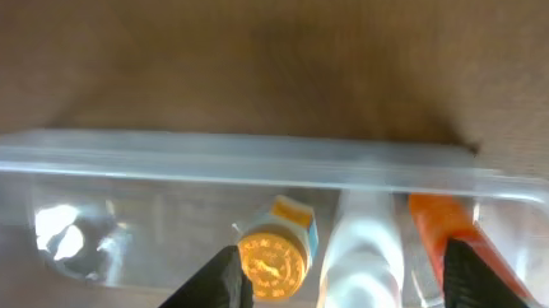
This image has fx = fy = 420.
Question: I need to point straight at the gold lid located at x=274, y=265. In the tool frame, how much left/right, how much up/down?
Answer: The gripper should go 27 millimeters to the left and 86 millimeters down.

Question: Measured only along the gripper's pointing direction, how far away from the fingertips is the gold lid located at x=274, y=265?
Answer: It's 89 millimeters.

